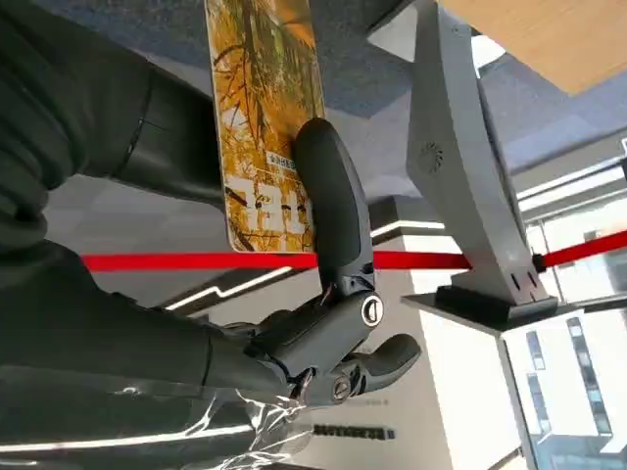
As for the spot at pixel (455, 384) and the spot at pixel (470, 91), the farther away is the spot at pixel (455, 384).
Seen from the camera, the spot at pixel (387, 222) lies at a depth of 3.15 m.
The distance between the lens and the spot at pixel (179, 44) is 1.41 m.
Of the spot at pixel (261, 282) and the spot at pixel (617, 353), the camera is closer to the spot at pixel (617, 353).
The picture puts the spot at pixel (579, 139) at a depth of 2.65 m.
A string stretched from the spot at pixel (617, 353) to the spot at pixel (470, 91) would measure 2.85 m.
